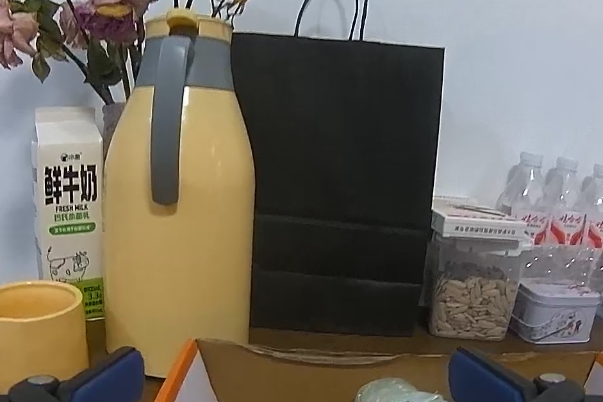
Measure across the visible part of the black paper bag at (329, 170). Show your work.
Real size ≈ 32.7 cm
Endpoints: (319, 332), (338, 39)
Size in the image = √((338 - 319)² + (332 - 39)²) = 294 px
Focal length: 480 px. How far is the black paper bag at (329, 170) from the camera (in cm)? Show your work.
Depth = focal length · real size / size in the image = 480 · 32.7 / 294 = 53.4 cm
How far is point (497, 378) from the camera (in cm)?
11.0
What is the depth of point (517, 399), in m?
0.10
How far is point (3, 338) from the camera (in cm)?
30.8
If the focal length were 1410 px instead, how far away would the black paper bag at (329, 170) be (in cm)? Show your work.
Depth = focal length · real size / size in the image = 1410 · 32.7 / 294 = 156.8 cm
